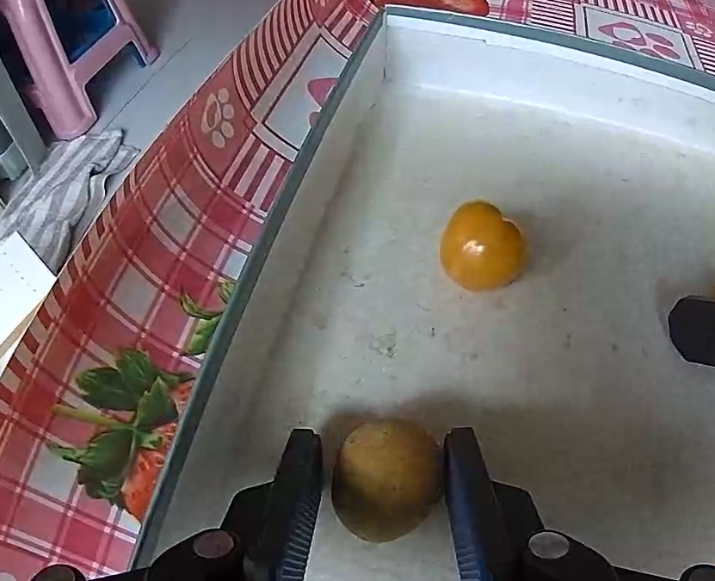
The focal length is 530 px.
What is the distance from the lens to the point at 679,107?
181 mm

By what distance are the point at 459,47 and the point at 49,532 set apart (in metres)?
0.216

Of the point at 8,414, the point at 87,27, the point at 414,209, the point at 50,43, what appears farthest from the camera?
the point at 87,27

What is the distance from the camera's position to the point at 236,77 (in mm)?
164

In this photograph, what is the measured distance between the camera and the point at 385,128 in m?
0.198

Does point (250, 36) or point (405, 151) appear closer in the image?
point (250, 36)

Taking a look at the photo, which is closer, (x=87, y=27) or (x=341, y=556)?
(x=341, y=556)

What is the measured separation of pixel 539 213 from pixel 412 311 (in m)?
0.059

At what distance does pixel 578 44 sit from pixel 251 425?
0.594 ft

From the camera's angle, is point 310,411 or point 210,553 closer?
point 210,553

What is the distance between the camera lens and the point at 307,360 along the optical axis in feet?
0.478

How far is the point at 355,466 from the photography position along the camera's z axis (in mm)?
107

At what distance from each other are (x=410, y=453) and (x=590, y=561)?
0.046m

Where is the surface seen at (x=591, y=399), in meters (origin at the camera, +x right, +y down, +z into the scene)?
(0.064, 0.030, 0.133)

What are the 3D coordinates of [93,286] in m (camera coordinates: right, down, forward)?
(-0.066, -0.001, 0.120)

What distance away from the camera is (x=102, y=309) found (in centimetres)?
12.5

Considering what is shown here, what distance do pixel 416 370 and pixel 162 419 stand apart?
0.232ft

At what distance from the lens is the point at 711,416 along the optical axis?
0.416 ft

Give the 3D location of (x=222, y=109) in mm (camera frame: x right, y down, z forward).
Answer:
(-44, -58, 161)

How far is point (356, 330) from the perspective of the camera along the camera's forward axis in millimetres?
150

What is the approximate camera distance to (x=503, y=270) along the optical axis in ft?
0.471

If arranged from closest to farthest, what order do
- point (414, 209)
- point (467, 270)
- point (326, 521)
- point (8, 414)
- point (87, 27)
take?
point (8, 414)
point (326, 521)
point (467, 270)
point (414, 209)
point (87, 27)

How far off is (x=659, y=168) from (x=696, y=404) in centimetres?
10.0
